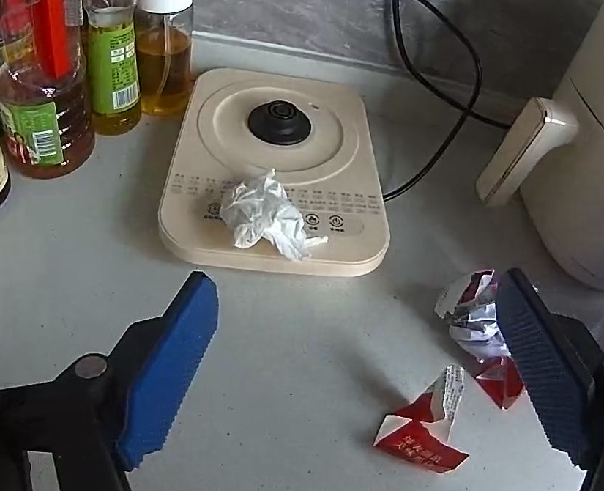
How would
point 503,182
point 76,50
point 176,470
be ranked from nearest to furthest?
point 176,470, point 76,50, point 503,182

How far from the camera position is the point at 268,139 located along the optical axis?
36.9cm

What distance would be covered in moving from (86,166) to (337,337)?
0.249m

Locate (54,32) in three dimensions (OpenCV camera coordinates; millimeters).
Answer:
(-173, -133, 247)

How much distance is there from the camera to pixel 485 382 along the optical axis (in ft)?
0.972

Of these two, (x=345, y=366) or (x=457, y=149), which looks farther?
(x=457, y=149)

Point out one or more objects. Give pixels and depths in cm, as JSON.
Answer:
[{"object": "crumpled white tissue", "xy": [267, 215], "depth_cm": 29.1}]

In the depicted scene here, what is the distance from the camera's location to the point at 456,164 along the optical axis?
0.443 m

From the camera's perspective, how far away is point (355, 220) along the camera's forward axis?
33.5 cm

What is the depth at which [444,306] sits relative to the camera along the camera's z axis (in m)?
0.309

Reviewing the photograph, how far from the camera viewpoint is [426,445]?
9.84 inches

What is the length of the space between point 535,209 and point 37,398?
41.8cm

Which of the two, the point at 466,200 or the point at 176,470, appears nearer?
the point at 176,470

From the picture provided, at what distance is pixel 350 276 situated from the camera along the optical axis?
33.7 centimetres

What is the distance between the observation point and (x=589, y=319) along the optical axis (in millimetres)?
343

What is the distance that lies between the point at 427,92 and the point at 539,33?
14.3cm

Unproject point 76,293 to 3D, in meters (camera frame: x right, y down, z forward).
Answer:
(-0.156, 0.039, 0.285)

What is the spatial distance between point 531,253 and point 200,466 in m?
0.330
